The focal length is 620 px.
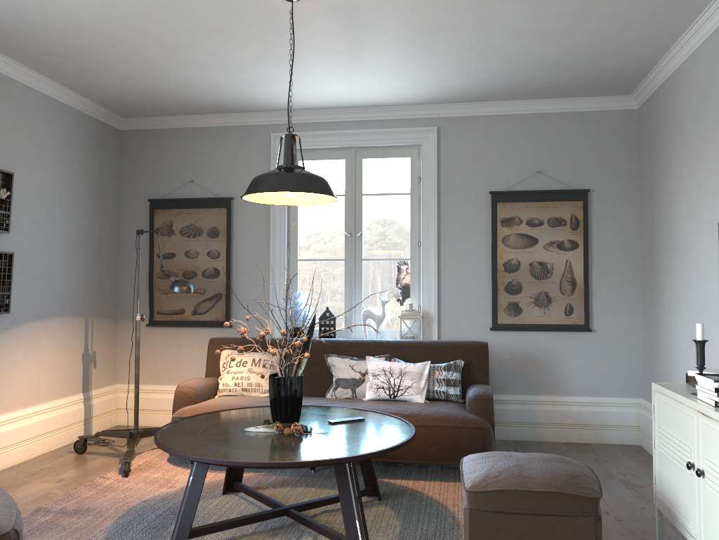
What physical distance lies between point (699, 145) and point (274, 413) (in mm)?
2930

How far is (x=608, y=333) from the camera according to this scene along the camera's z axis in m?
4.95

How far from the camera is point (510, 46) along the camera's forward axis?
13.0 feet

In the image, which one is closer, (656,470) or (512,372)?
(656,470)

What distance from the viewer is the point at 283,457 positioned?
8.62ft

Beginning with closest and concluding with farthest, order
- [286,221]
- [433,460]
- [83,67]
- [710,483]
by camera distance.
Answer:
[710,483] < [433,460] < [83,67] < [286,221]

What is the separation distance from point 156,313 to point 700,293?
4.25m

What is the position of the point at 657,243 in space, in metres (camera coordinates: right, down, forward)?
(2.16, -0.16, 4.52)

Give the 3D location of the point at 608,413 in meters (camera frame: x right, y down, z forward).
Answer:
(1.95, 1.16, 4.89)

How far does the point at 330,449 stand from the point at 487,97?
3.30 m

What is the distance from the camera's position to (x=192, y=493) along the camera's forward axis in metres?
2.82

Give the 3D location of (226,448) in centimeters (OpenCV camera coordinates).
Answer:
(-59, 81, 277)

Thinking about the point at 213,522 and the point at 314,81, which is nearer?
the point at 213,522

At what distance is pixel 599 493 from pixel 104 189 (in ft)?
15.1

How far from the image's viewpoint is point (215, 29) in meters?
3.69

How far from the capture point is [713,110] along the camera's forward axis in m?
3.52

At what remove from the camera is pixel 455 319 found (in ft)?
16.9

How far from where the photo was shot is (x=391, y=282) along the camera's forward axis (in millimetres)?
5284

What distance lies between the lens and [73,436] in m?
4.90

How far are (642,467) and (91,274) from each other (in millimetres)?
4476

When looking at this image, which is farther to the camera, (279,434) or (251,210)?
(251,210)

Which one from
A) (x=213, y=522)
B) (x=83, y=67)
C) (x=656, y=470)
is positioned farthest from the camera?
(x=83, y=67)

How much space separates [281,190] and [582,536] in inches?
77.6
